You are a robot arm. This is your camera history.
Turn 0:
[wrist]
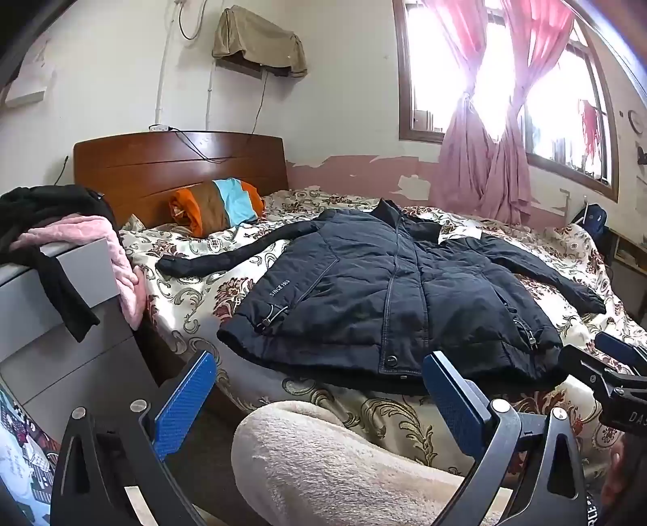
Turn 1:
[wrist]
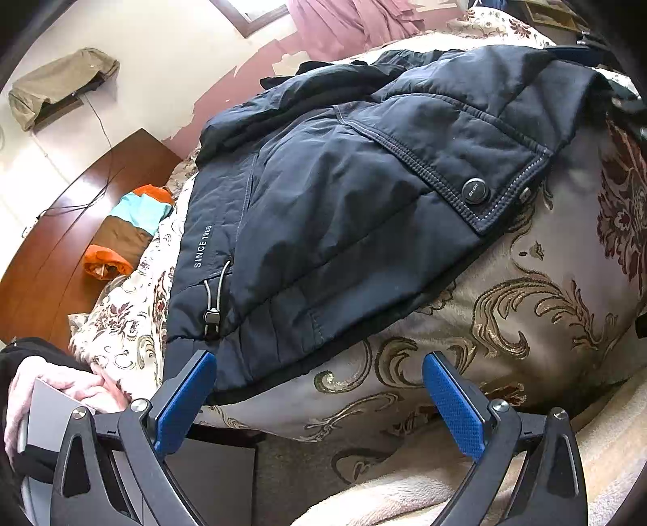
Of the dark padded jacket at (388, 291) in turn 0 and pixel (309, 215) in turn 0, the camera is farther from pixel (309, 215) in turn 0.
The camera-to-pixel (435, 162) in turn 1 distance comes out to 11.1cm.
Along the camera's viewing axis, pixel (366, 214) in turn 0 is 75.0cm out.
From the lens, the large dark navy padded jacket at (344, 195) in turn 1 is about 13.2cm away.
